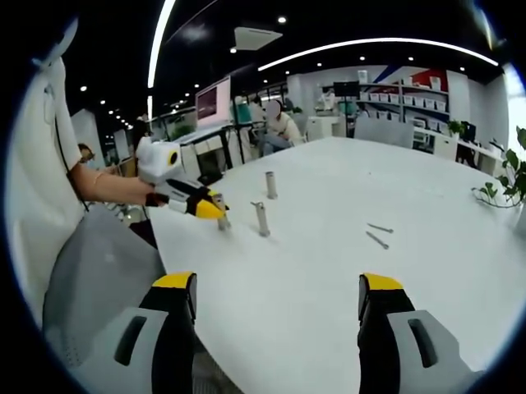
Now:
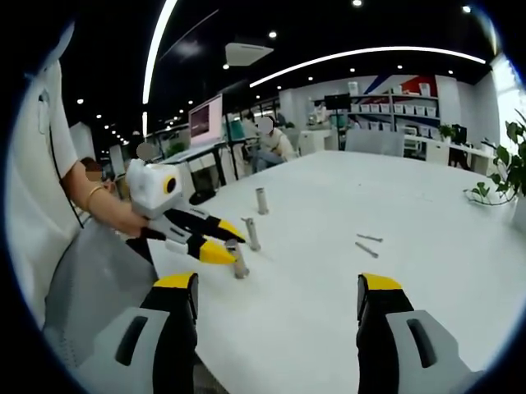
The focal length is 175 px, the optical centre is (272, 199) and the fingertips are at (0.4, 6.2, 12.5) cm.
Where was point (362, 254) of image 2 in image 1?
[372, 244]
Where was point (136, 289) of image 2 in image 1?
[140, 275]
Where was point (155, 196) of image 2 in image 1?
[161, 166]
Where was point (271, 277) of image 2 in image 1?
[279, 264]
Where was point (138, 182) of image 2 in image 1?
[146, 155]
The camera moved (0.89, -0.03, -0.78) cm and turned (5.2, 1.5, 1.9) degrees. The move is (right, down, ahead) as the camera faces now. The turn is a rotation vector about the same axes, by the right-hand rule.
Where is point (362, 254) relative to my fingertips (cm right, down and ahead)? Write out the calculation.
Match in image 1: (372, 244)
Lens distortion: too large to triangulate
Depth ≈ 25.1 cm
Right of the camera ≈ 14.9 cm
Down from the camera ≈ 9.0 cm
From the fingertips = (right, down, depth) - fingertips = (14.9, 9.0, 25.1) - (0.4, 6.2, 12.5) = (14.5, 2.8, 12.6) cm
If I closed now, would that point be between the fingertips? no
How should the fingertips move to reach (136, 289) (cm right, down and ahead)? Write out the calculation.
Match in image 1: (140, 275)
Lens distortion: too large to triangulate
Depth ≈ 20.2 cm
Right of the camera ≈ -23.5 cm
Down from the camera ≈ 15.5 cm
From the fingertips = (right, down, depth) - fingertips = (-23.5, 15.5, 20.2) - (0.4, 6.2, 12.5) = (-23.9, 9.3, 7.7) cm
If I closed now, would that point be between the fingertips? no
